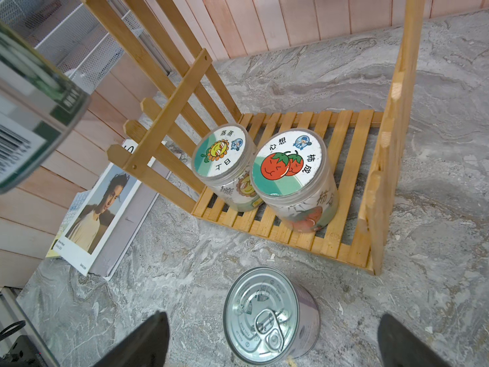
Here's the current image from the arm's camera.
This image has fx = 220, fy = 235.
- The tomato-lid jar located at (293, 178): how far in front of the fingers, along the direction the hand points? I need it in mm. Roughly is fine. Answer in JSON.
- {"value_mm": 139}
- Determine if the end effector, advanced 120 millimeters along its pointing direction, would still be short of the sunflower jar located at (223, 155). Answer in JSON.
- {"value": true}
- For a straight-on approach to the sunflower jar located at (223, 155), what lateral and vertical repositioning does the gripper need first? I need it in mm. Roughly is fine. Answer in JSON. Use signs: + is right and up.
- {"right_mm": -61, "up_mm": 9}
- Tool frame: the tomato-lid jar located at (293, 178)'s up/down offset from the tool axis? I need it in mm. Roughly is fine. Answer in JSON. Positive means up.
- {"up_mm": 6}
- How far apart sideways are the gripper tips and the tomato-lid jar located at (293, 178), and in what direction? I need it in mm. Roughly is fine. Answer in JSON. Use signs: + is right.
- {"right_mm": 18}
